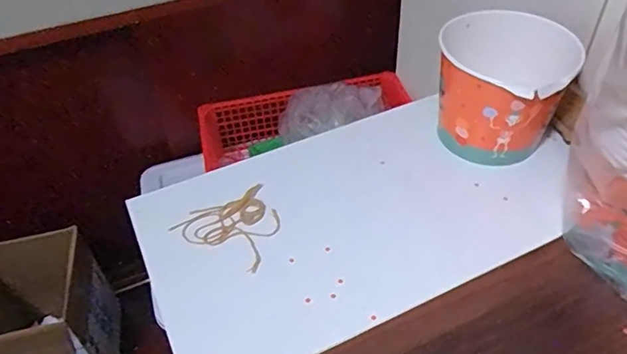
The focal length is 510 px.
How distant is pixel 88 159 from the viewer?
45.09 inches

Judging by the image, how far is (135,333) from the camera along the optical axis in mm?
1239

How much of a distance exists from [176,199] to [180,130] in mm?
705

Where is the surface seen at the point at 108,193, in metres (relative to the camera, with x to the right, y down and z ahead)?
(-0.501, 0.040, 1.240)

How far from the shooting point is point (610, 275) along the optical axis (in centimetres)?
51.4

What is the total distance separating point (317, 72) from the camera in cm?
128.5

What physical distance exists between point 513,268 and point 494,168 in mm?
154

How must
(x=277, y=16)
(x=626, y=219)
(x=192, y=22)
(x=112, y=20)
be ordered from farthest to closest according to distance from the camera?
(x=277, y=16), (x=192, y=22), (x=112, y=20), (x=626, y=219)

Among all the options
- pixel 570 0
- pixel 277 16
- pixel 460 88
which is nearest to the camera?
pixel 460 88

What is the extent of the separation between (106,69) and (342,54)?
1.829 feet

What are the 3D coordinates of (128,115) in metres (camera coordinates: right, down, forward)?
(-0.421, -0.140, 1.153)

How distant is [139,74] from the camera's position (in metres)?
1.045

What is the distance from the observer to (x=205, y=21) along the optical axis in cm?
100.0

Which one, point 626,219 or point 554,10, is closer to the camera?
point 626,219

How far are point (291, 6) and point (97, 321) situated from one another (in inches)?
32.13

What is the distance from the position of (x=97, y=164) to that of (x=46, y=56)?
366 millimetres

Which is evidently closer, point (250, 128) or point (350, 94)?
point (350, 94)

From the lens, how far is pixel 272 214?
587 mm

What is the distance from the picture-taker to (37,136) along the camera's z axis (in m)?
1.019

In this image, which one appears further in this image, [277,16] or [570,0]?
[570,0]

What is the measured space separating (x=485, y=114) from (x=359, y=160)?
6.40 inches

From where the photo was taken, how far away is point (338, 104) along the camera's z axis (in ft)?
3.363

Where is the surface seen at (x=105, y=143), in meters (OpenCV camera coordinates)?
(-0.477, -0.077, 1.162)
